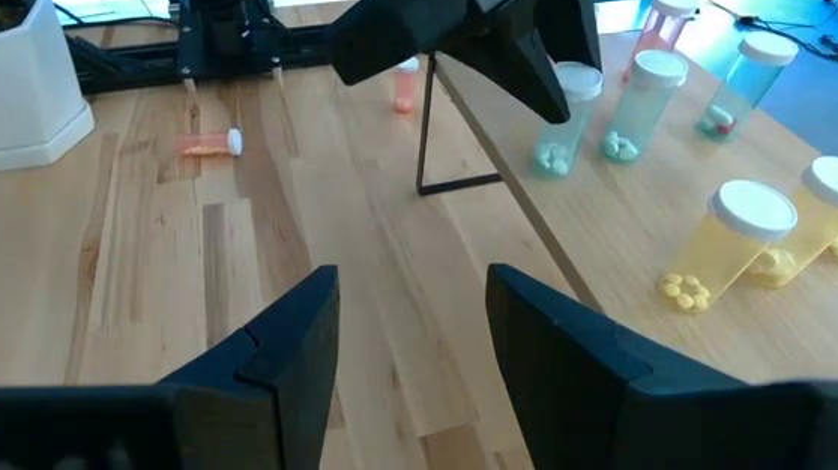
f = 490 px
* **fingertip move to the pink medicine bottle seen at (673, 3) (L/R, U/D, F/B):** right by 7.1 inches, then up by 2.6 inches, then forward by 9.4 inches
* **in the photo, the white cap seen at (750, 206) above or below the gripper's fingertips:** above
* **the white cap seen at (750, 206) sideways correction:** right by 5.2 inches
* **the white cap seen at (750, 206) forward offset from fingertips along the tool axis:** 2.9 inches
